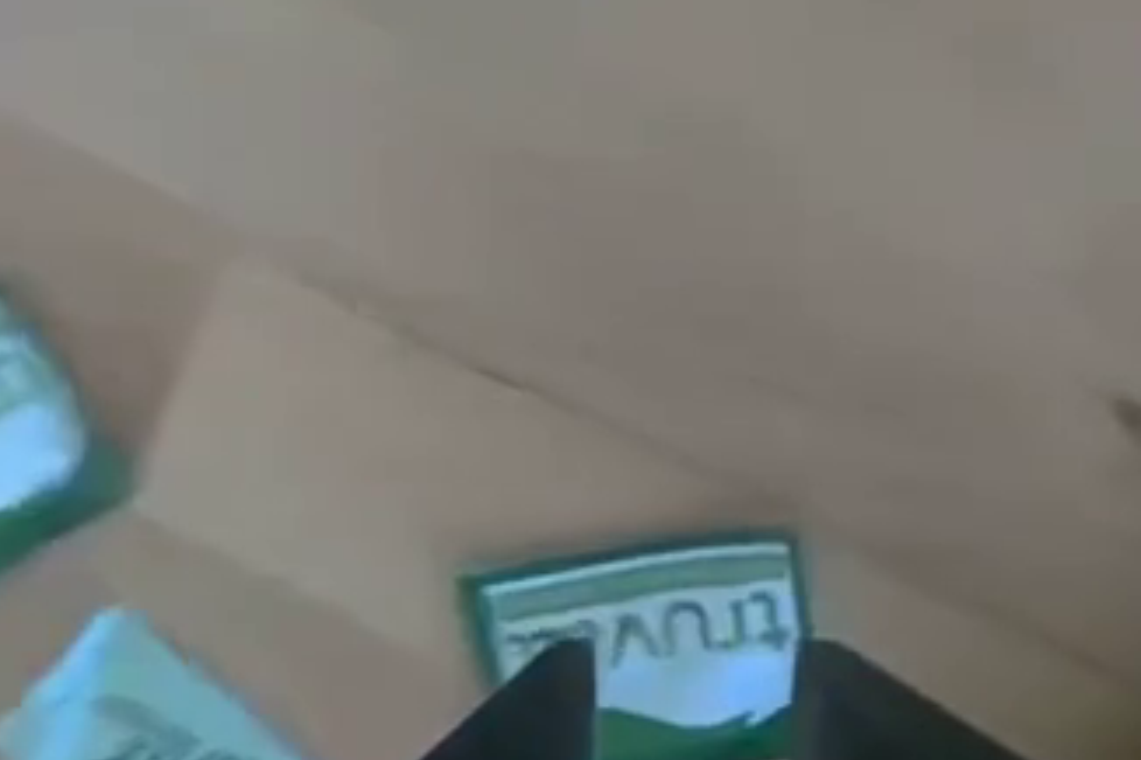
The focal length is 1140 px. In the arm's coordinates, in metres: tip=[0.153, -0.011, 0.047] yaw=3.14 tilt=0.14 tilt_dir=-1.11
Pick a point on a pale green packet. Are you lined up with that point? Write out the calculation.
Pale green packet: pixel (134, 744)
Spot straight below the gripper: (677, 527)
Offset right in the picture ≈ -0.085 m
Offset up in the picture ≈ -0.037 m
Picture right, in the arm's axes = (cos(yaw), sin(yaw)) = (cos(3.14), sin(3.14)) = (-1.000, 0.002)
Picture up, in the arm's axes = (-sin(yaw), cos(yaw)) = (-0.002, -1.000)
Move = offset right · picture right + offset up · picture up = -0.085 · (-1.000, 0.002) + (-0.037) · (-0.002, -1.000) = (0.085, 0.037) m
Goal = tip + move = (0.153, -0.011) + (0.085, 0.037) = (0.238, 0.026) m
Distance to move = √(0.085² + 0.037²) = 0.093 m
Lined up (within 0.02 m)? 0.093 ≥ 0.02, so no
